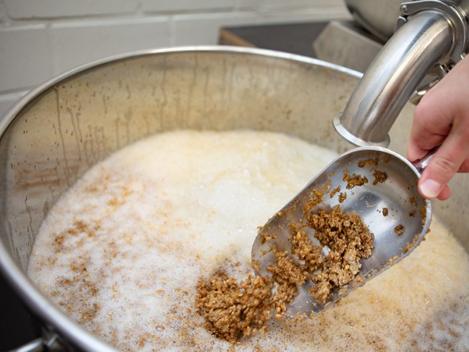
Prompt: Could you estimate how far the curved metal pipe near 394,78 is from the camera?
Response: Approximately 500 mm

Prompt: Is the breadth of the metal scoop near 366,200 smaller than 250 mm?
Response: Yes

Prompt: How broad is the curved metal pipe near 394,78?
Response: Approximately 45 mm

